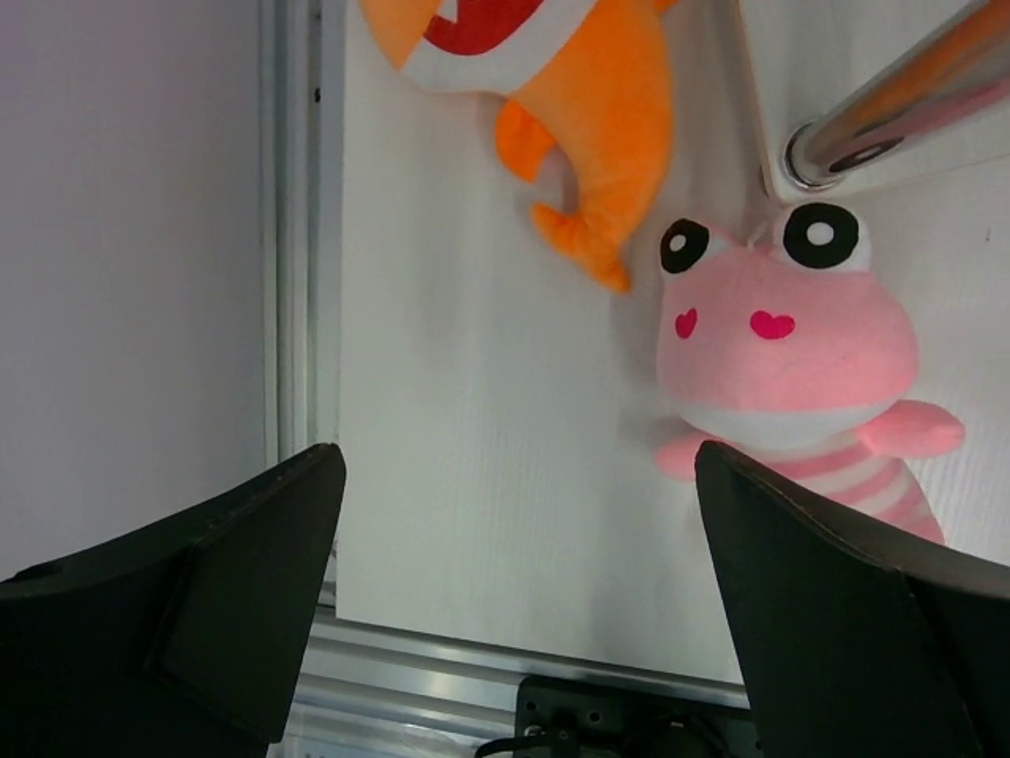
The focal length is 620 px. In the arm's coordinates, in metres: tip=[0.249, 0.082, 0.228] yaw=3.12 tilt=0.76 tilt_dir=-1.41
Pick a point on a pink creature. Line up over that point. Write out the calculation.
Pink creature: pixel (791, 354)
Where the gripper would land: (583, 368)
Offset right in the image ≈ 0.092 m
Offset up in the image ≈ 0.017 m
Image right, in the arm's axes = (cos(yaw), sin(yaw)) = (cos(3.12), sin(3.12)) = (-1.000, 0.022)
Image up, in the arm's axes = (-sin(yaw), cos(yaw)) = (-0.022, -1.000)
Move = offset right × image right + offset up × image up = 0.092 × (-1.000, 0.022) + 0.017 × (-0.022, -1.000) = (-0.092, -0.015) m
Target = tip + move = (0.249, 0.082) + (-0.092, -0.015) = (0.157, 0.067) m
Length of the move = √((-0.092)² + (-0.015)²) = 0.093 m
Lined up before moving (within 0.02 m)? 0.093 ≥ 0.02, so no
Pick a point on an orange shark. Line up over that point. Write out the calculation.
Orange shark: pixel (579, 67)
Where the gripper would land: (583, 368)
Offset right in the image ≈ 0.003 m
Offset up in the image ≈ 0.141 m
Image right, in the arm's axes = (cos(yaw), sin(yaw)) = (cos(3.12), sin(3.12)) = (-1.000, 0.022)
Image up, in the arm's axes = (-sin(yaw), cos(yaw)) = (-0.022, -1.000)
Move = offset right × image right + offset up × image up = 0.003 × (-1.000, 0.022) + 0.141 × (-0.022, -1.000) = (-0.006, -0.141) m
Target = tip + move = (0.249, 0.082) + (-0.006, -0.141) = (0.243, -0.059) m
Length of the move = √((-0.006)² + (-0.141)²) = 0.141 m
Lined up before moving (within 0.02 m)? 0.141 ≥ 0.02, so no
